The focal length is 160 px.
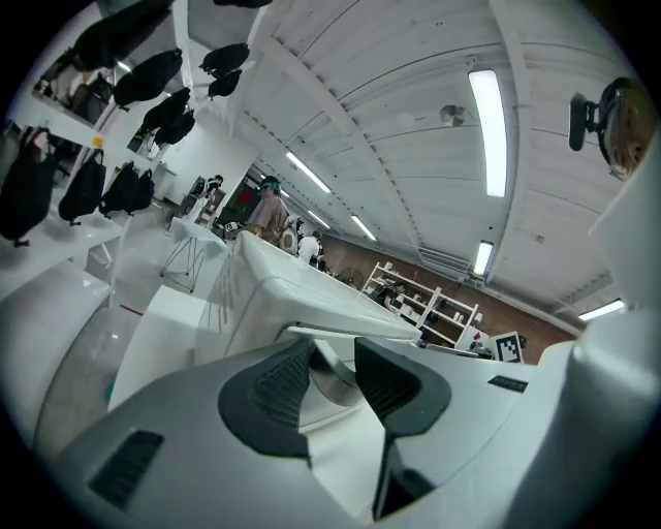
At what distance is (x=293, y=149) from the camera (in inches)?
118.81

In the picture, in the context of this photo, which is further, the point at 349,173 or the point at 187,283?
the point at 349,173

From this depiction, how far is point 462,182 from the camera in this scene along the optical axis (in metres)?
1.57

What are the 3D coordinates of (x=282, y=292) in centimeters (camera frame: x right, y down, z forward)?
(-3.6, 2.2, 10.9)

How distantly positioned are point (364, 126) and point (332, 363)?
2525 mm

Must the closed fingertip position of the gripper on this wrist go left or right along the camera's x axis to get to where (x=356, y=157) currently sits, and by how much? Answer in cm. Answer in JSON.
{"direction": "right", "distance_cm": 41.5}

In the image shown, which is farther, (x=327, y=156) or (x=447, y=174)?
(x=327, y=156)

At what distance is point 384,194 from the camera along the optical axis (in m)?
2.63

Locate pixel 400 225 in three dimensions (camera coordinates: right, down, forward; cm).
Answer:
(172.9, -95.1, 373.1)

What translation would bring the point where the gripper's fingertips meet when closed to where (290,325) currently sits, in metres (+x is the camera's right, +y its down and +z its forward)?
(-0.040, -0.005, 0.003)

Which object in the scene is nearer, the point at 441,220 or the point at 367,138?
the point at 367,138

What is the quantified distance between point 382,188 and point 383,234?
92.14 inches

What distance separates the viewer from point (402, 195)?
8.808 ft

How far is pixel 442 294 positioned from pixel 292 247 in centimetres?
373.7

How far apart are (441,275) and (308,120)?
4.58 metres

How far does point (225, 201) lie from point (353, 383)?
4964 millimetres

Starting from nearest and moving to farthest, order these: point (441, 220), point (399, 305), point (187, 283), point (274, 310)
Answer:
point (274, 310), point (187, 283), point (441, 220), point (399, 305)

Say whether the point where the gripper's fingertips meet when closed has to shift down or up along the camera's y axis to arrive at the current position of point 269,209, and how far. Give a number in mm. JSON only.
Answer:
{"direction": "up", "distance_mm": 514}

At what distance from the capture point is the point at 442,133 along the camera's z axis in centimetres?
117.7

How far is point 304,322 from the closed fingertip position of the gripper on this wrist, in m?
0.03

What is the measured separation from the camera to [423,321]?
129.31 inches

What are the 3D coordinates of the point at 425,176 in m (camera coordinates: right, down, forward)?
(1.357, -1.274, 1.915)

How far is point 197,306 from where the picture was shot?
1.199 ft

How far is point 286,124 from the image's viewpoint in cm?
229.1

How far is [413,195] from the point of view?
2.48 m

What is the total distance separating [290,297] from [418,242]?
4.39 m

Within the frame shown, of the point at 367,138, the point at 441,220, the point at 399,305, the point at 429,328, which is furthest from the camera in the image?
the point at 399,305
